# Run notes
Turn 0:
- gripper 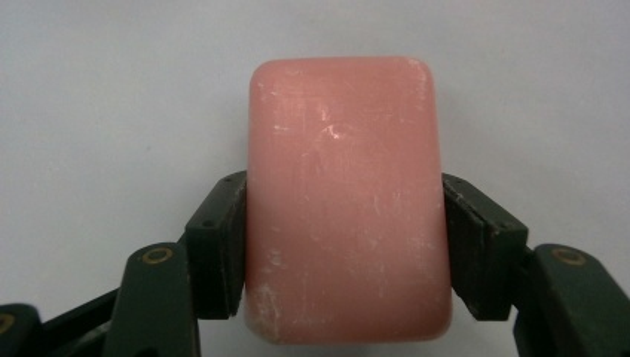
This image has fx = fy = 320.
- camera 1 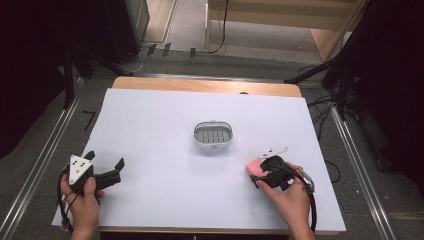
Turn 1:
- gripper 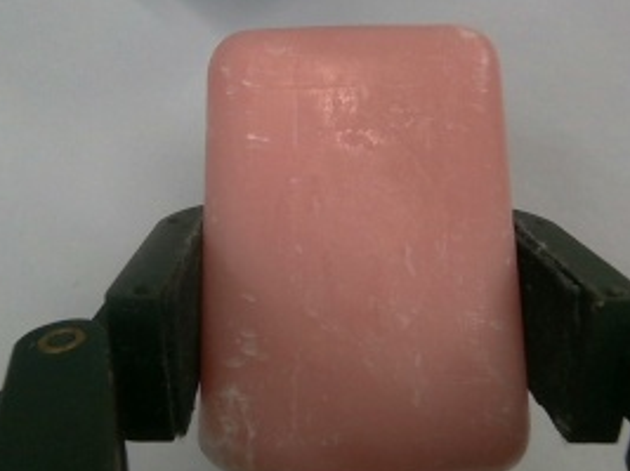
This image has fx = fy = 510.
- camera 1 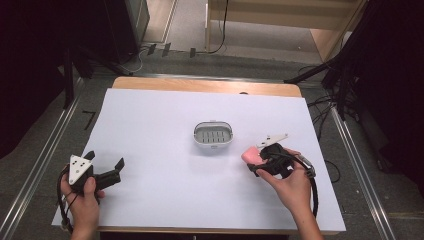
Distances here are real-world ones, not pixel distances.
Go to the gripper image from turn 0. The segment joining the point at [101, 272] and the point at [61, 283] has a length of 1.4 cm.
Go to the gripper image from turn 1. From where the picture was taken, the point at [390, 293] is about 8.2 cm away.
